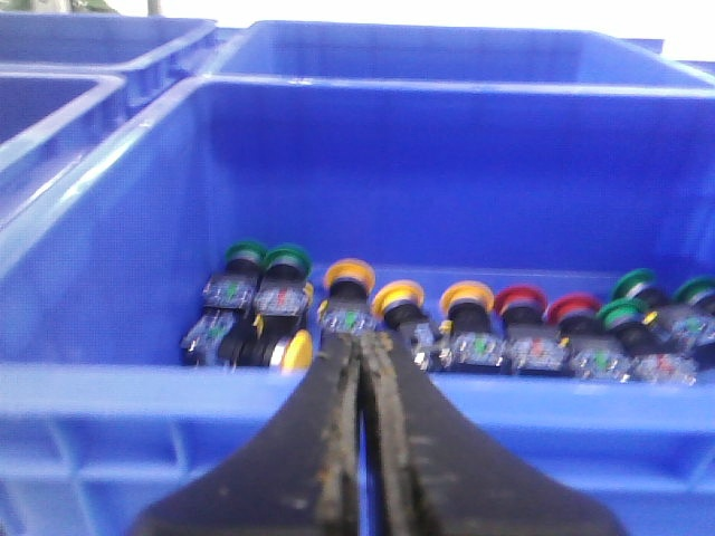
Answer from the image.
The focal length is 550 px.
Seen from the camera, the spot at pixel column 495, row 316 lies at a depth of 398 mm.
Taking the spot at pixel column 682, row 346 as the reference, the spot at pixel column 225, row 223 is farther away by 69 mm.
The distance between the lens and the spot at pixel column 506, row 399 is 148 mm.
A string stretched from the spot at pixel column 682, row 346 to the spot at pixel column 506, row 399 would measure 272 mm.
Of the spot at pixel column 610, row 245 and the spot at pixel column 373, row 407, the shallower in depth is the spot at pixel column 373, row 407.
